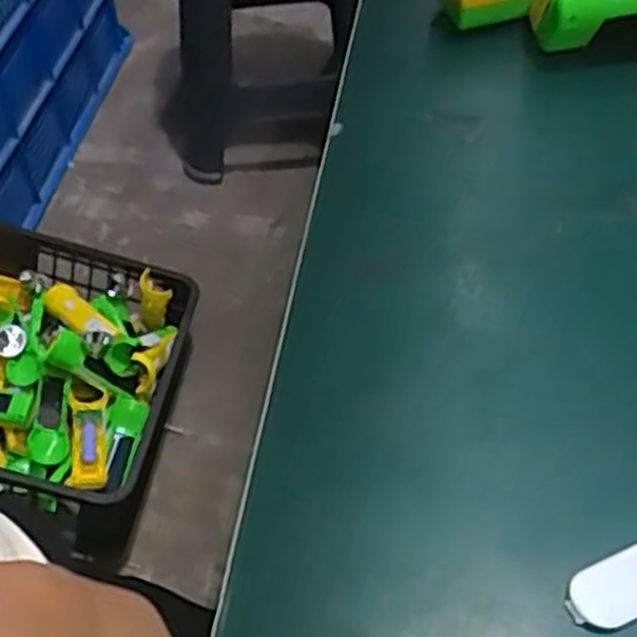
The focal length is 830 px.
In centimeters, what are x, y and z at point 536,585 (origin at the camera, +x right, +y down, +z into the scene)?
(7.2, 8.9, 28.4)

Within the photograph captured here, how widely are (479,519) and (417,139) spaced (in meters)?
0.217

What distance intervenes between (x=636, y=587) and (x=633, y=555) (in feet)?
0.036

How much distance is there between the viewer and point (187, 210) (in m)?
1.480

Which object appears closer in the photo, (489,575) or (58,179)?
(489,575)

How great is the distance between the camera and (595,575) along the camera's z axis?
283 mm

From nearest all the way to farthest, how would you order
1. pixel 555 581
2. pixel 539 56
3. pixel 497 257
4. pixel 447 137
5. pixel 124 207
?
1. pixel 555 581
2. pixel 497 257
3. pixel 447 137
4. pixel 539 56
5. pixel 124 207

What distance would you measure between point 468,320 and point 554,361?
3.8cm

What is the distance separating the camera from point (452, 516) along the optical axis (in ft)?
1.005

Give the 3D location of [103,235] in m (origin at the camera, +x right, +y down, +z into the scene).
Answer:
(-0.390, -0.150, 1.480)

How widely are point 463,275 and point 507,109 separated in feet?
0.450

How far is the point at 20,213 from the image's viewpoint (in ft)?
4.587

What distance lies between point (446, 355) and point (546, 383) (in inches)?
1.60

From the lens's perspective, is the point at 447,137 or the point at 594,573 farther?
the point at 447,137

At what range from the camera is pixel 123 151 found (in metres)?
1.586

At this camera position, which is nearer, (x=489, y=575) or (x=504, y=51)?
(x=489, y=575)

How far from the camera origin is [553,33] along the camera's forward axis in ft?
1.558

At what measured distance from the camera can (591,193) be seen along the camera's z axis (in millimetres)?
415

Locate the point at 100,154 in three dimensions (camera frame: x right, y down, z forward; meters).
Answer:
(-0.423, -0.318, 1.579)

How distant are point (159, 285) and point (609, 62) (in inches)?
31.33

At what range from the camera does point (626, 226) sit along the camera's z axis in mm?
395

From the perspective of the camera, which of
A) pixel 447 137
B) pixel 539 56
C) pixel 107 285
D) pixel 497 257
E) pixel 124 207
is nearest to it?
pixel 497 257

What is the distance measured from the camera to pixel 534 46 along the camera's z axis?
502 millimetres
